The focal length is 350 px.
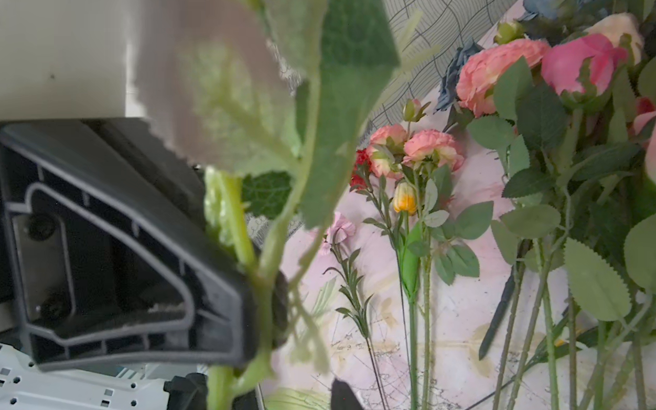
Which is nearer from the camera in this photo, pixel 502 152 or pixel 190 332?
pixel 190 332

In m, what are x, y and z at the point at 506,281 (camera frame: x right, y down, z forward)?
(0.177, 0.073, 0.399)

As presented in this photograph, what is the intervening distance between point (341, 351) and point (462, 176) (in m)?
0.269

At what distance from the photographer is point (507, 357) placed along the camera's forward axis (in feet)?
1.212

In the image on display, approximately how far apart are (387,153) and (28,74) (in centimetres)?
47.0

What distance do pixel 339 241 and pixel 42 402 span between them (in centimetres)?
40.6

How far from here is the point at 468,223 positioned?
0.458 meters

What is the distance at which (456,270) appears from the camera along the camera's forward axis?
43.7 centimetres

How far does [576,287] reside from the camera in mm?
299

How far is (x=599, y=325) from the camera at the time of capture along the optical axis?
33.5 cm

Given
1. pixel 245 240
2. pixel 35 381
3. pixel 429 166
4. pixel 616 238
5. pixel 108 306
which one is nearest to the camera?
pixel 245 240

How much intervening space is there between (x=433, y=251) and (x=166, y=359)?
410 mm

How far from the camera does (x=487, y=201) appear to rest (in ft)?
1.517

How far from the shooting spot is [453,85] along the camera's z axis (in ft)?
1.639

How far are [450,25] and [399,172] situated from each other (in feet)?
0.955

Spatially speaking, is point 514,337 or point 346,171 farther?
point 514,337

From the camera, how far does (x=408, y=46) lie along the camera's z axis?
63.8 cm

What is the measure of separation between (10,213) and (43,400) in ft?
1.244

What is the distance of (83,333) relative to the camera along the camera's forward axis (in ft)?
0.267

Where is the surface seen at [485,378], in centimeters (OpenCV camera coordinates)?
(14.6, 15.5, 37.0)

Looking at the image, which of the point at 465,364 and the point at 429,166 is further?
the point at 429,166

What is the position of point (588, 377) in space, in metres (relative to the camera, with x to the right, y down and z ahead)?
(0.208, 0.132, 0.332)

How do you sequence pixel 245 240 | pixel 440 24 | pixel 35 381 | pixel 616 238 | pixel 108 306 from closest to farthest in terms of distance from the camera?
pixel 245 240 < pixel 108 306 < pixel 616 238 < pixel 35 381 < pixel 440 24
